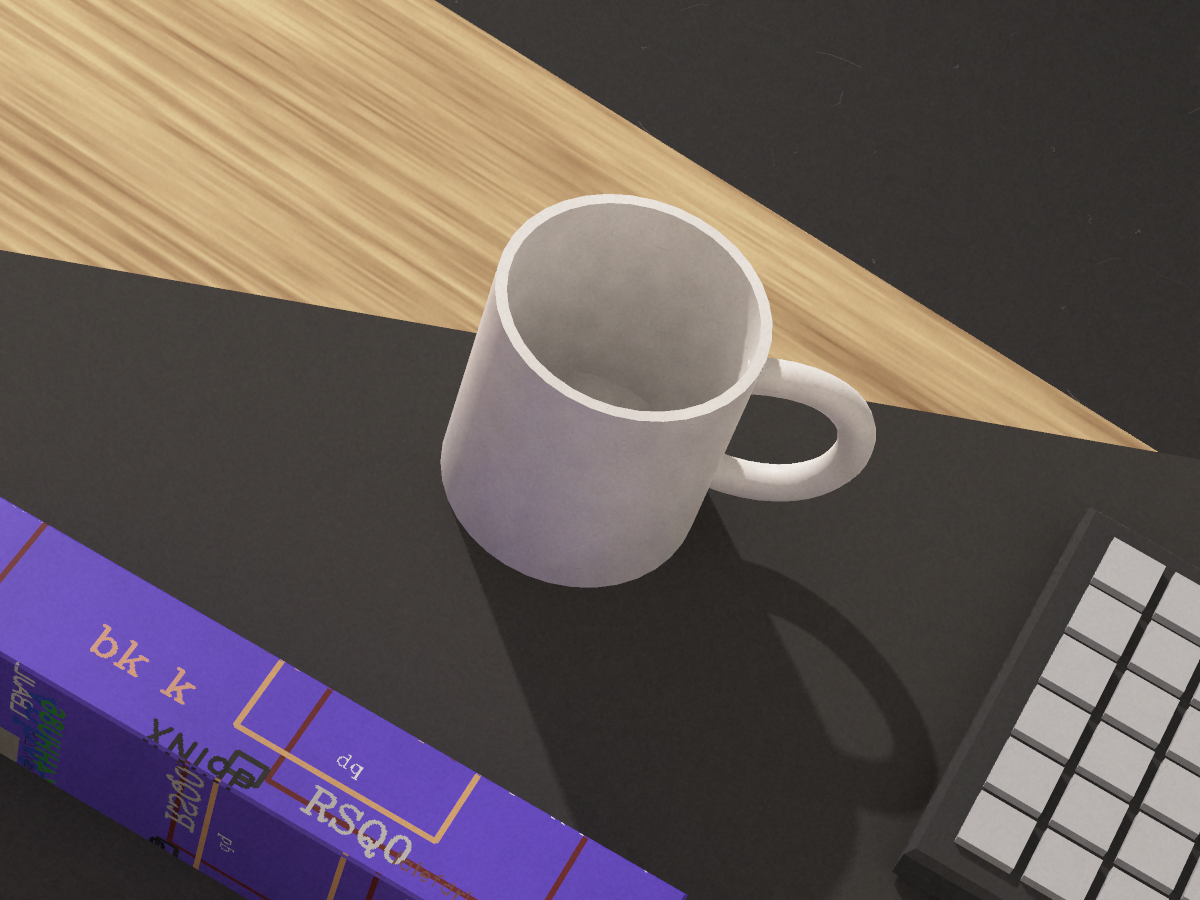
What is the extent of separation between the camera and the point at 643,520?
74.6 centimetres

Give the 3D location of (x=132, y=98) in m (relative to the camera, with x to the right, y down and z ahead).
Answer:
(-0.134, -0.100, 0.830)

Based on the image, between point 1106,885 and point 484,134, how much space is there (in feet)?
0.937

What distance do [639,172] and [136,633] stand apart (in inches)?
9.79

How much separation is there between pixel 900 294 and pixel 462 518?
6.41 inches

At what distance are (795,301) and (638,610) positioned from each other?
0.122 metres

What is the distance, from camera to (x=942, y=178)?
6.184 ft

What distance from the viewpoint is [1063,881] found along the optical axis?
28.71 inches

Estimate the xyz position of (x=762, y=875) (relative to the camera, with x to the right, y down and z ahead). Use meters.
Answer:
(0.041, 0.107, 0.731)

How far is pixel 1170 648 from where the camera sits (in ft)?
2.553

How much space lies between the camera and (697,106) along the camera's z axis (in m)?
1.873

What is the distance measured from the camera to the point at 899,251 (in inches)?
72.45

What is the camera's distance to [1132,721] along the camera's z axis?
76.2 centimetres

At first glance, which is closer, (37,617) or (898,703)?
(37,617)

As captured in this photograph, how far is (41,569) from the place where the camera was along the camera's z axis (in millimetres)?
682

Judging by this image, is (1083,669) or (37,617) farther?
(1083,669)

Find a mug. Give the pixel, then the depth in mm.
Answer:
[634,345], 790 mm

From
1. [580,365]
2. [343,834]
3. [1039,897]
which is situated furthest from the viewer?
[580,365]
